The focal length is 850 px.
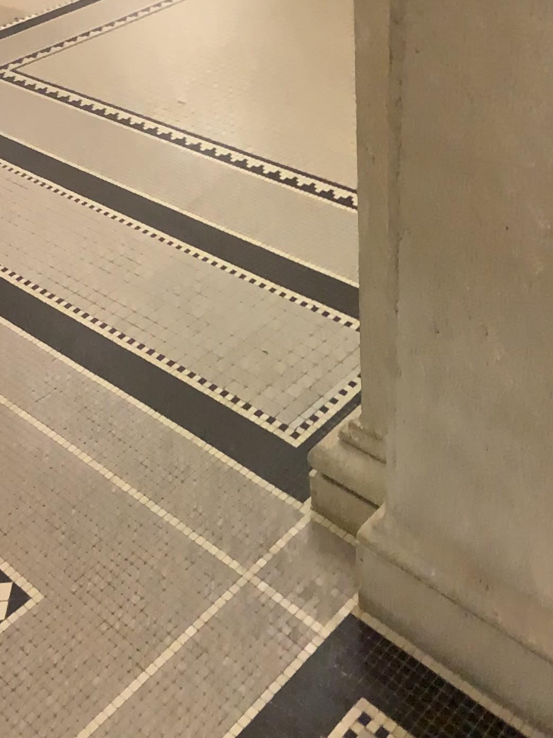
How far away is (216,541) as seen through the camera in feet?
5.86

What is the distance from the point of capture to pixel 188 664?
1569 mm

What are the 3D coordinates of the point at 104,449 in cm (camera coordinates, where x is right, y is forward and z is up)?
(-41, 202, -19)

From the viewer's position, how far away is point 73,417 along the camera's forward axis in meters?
2.11

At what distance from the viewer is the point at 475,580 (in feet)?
4.50

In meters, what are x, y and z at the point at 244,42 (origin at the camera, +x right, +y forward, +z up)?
(-0.15, 4.00, 1.54)

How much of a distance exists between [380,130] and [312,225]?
1556 millimetres

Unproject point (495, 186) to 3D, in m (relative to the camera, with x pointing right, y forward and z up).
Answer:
(0.24, 0.94, 0.20)

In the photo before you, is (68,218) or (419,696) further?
(68,218)

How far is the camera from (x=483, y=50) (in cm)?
86

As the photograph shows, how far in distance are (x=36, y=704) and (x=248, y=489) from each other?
0.62m

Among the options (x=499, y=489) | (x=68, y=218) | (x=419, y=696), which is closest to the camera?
(x=499, y=489)

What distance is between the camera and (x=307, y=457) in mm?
1894

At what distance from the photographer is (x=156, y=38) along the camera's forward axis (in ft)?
13.6

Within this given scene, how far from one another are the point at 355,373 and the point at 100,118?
1.97 meters

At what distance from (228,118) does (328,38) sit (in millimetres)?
903

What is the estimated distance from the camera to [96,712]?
1.51 meters

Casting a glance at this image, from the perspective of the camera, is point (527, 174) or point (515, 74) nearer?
point (515, 74)

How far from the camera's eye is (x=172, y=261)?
2607mm

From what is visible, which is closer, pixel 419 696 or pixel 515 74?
pixel 515 74

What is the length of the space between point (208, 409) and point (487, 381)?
107 cm

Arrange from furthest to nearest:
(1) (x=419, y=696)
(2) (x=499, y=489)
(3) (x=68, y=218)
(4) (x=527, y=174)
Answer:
(3) (x=68, y=218), (1) (x=419, y=696), (2) (x=499, y=489), (4) (x=527, y=174)

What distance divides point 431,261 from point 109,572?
3.36ft
